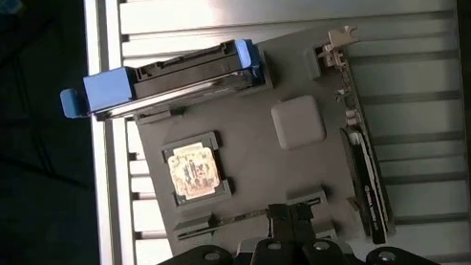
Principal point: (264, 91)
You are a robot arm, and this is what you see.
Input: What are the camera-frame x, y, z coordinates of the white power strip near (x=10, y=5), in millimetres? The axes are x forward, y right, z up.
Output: (1200, -820, 279)
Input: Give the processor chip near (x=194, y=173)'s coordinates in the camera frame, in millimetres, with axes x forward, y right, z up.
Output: (352, -66, -76)
